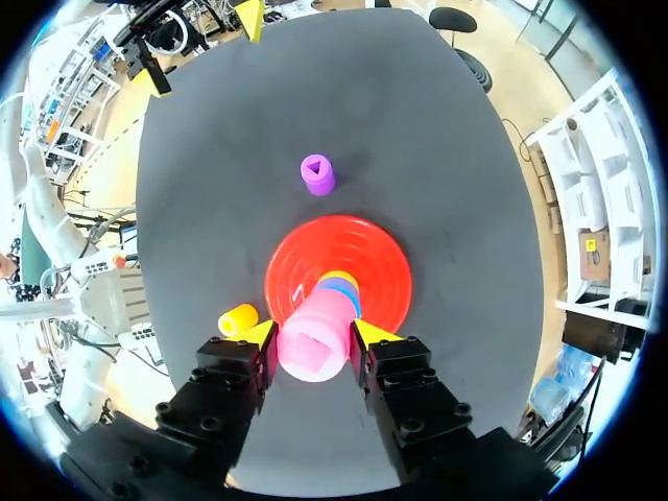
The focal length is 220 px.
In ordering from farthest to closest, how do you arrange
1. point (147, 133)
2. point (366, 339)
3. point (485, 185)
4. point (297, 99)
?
point (147, 133)
point (297, 99)
point (485, 185)
point (366, 339)

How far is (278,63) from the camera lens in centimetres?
28.5

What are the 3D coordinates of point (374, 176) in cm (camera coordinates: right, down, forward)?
(6.5, -8.2, 25.8)

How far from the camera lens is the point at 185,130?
0.30 m

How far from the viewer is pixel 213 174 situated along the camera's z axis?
28.8cm

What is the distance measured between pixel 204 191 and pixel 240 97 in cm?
17.0

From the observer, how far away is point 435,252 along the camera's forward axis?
0.24 m

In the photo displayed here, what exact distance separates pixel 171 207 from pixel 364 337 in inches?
13.70

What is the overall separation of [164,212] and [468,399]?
58.0cm

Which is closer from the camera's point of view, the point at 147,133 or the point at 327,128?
the point at 327,128

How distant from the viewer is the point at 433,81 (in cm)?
24.9

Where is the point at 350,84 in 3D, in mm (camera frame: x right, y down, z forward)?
(43, -241, 267)

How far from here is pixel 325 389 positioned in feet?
0.83

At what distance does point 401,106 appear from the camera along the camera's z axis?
25.6 cm

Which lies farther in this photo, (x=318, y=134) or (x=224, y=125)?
(x=224, y=125)

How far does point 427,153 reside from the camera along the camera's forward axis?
0.25 metres

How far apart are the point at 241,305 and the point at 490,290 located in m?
0.34

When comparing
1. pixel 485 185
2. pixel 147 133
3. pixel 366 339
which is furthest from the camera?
pixel 147 133

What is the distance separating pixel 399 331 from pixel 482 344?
0.456ft

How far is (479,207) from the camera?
0.24 m

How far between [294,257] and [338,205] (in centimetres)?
8.1

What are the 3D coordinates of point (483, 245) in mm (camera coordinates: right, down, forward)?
(214, 3, 234)
